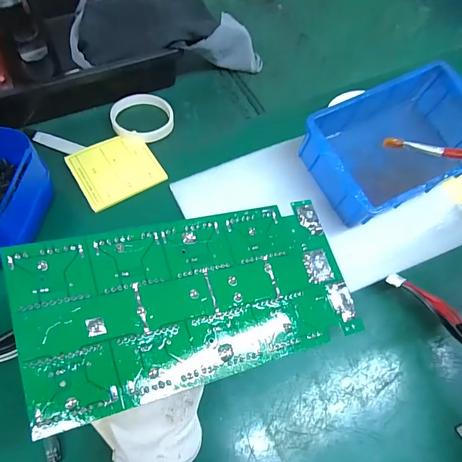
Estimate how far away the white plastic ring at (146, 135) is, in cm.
48.0
